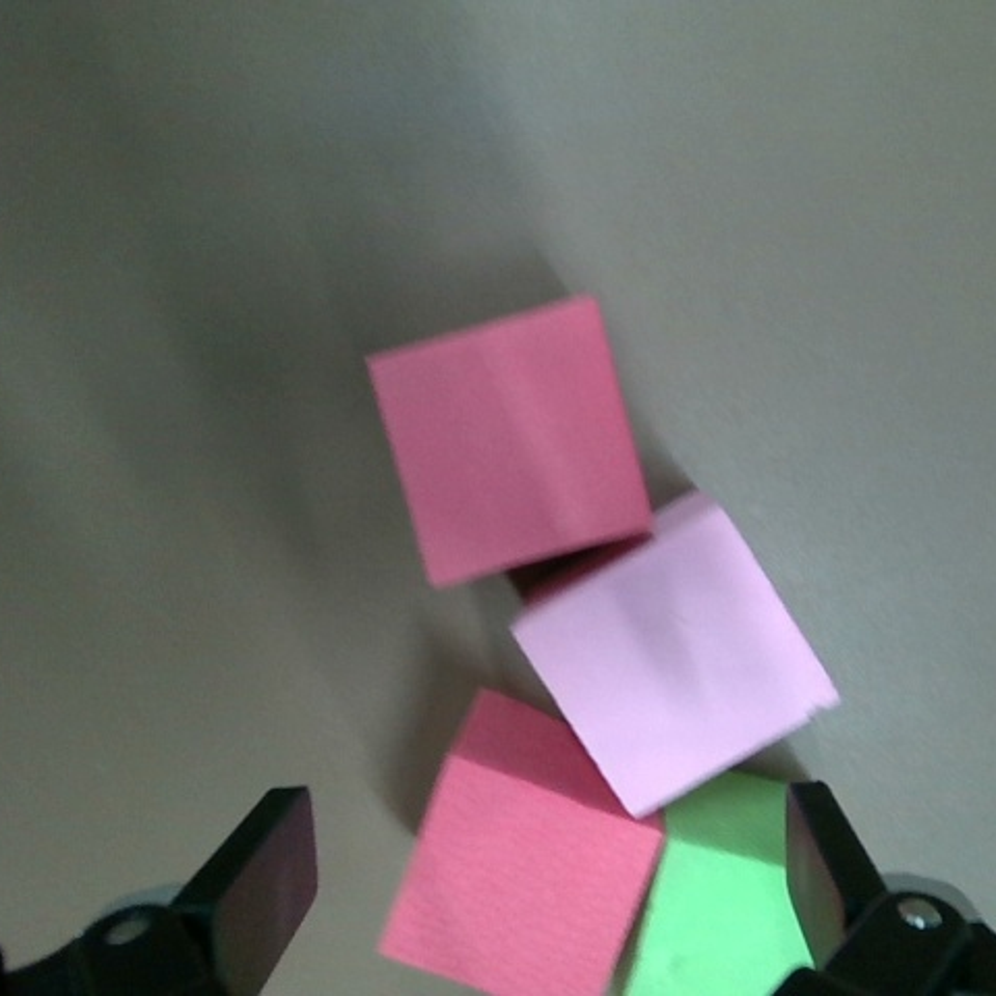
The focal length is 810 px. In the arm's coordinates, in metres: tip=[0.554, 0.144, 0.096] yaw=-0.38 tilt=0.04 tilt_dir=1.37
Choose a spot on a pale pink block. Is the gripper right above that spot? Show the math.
Pale pink block: at (675, 662)
Where the gripper would land: (562, 723)
Gap right in the picture ≈ 0.030 m
Gap up in the picture ≈ 0.015 m
Picture right, in the arm's axes = (cos(yaw), sin(yaw)) = (cos(-0.38), sin(-0.38)) = (0.929, -0.371)
Picture up, in the arm's axes = (-sin(yaw), cos(yaw)) = (0.371, 0.929)
Move = gap right × picture right + gap up × picture up = 0.030 × (0.929, -0.371) + 0.015 × (0.371, 0.929) = (0.033, 0.003) m
Goal = tip + move = (0.554, 0.144) + (0.033, 0.003) = (0.587, 0.147) m
Distance to move = √(0.033² + 0.003²) = 0.033 m
Lined up (within 0.02 m)? 0.033 ≥ 0.02, so no
